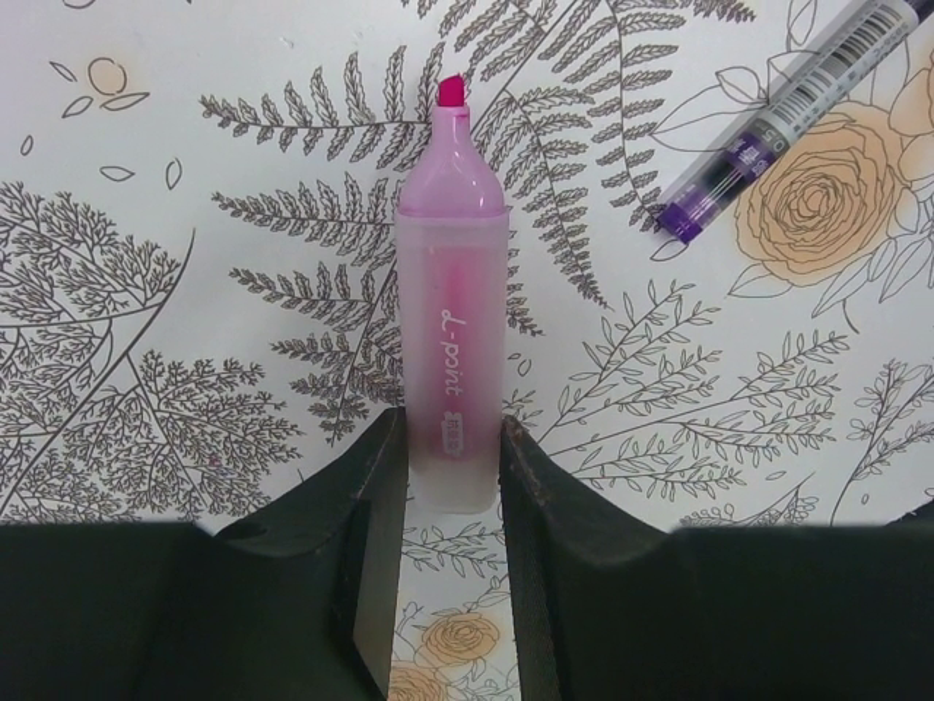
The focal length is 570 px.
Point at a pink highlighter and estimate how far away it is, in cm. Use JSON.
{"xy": [453, 215], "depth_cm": 11.0}
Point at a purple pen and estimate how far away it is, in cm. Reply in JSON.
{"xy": [883, 22], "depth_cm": 11.0}
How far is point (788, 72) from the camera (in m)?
0.121
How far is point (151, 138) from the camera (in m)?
0.122
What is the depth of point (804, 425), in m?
0.165
